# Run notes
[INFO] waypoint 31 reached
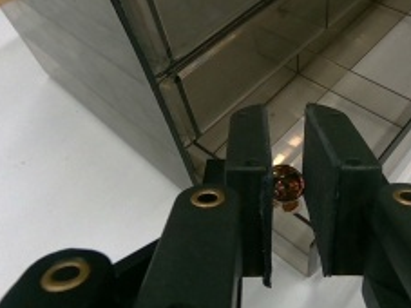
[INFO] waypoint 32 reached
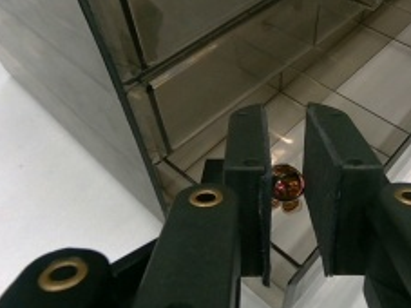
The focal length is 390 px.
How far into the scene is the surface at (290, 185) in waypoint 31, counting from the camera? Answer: Approx. 9.3 cm.
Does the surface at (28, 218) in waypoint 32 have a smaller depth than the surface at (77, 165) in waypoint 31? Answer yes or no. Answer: Yes.
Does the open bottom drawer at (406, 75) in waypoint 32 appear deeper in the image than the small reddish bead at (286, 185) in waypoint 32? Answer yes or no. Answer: Yes.
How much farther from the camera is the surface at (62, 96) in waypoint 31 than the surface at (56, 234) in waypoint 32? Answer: 6.6 cm.
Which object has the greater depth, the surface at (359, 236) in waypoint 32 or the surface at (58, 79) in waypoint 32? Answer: The surface at (58, 79) in waypoint 32.
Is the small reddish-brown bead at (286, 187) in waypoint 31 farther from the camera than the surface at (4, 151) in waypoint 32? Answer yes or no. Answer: No.
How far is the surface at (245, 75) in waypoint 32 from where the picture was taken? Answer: Approx. 12.9 cm.
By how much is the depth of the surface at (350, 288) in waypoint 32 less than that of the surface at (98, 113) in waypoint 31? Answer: 6.5 cm.
